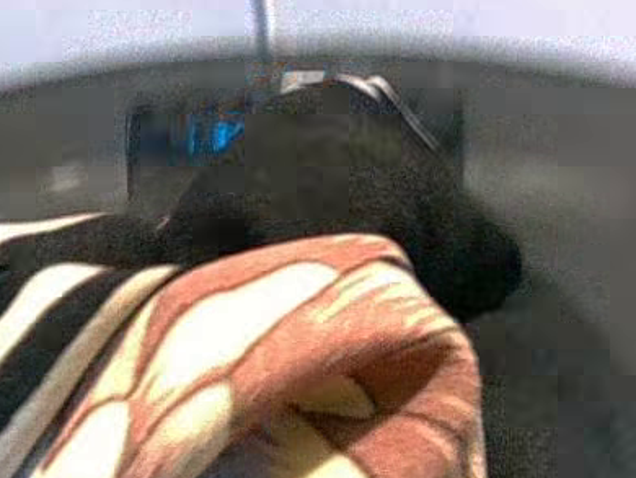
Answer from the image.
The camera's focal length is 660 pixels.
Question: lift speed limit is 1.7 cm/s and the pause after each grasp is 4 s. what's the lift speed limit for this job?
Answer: 1.7 cm/s

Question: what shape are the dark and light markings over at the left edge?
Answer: slanted stripes

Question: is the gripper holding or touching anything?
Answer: it looks like the dark gripper is up against a patterned cloth, maybe gripping it.

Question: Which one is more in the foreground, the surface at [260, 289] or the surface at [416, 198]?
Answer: surface at [260, 289]

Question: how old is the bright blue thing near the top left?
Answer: i can't tell how old it is from a photo.

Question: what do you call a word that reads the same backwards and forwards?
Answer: a palindrome

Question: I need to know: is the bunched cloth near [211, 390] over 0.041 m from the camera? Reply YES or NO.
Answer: YES

